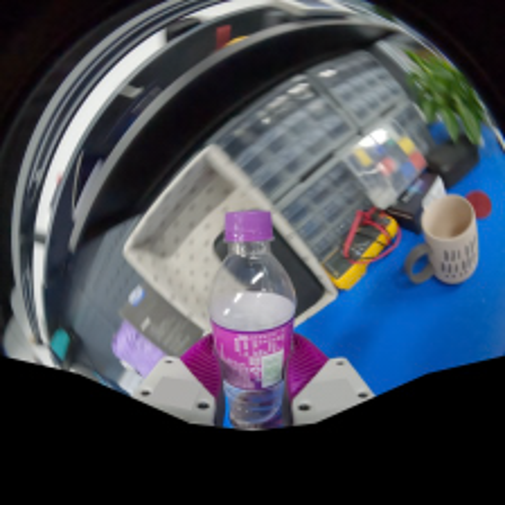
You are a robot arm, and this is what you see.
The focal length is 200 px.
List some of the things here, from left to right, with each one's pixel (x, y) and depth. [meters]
- purple plastic package: [134, 348], 0.425 m
- white storage basket: [172, 246], 0.389 m
- clear plastic box: [294, 127], 0.327 m
- clear plastic box: [321, 208], 0.389 m
- yellow multimeter: [368, 242], 0.322 m

